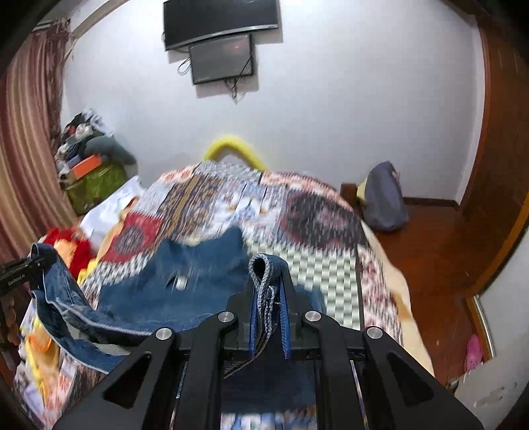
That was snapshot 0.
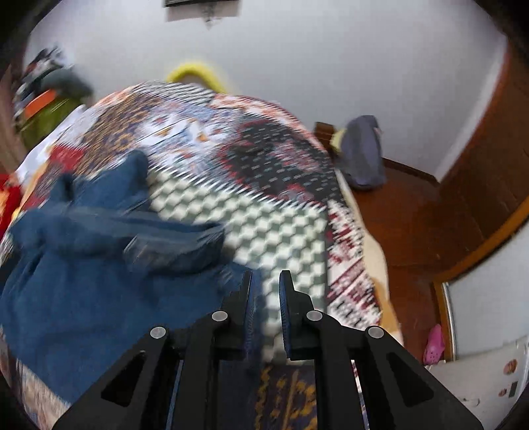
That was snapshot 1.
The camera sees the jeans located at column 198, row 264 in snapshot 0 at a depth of 35.1 centimetres.
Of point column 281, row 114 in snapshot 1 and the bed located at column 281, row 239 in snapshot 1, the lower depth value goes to the bed located at column 281, row 239 in snapshot 1.
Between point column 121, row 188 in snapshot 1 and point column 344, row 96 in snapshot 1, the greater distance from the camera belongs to point column 344, row 96 in snapshot 1.
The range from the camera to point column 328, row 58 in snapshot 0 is 90.9 centimetres.
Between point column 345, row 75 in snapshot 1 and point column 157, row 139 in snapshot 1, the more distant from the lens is point column 345, row 75 in snapshot 1.
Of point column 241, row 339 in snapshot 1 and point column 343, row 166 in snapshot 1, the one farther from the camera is point column 343, row 166 in snapshot 1.
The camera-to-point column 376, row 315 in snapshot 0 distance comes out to 28.4 centimetres.
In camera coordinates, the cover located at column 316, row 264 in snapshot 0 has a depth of 39.4 centimetres.
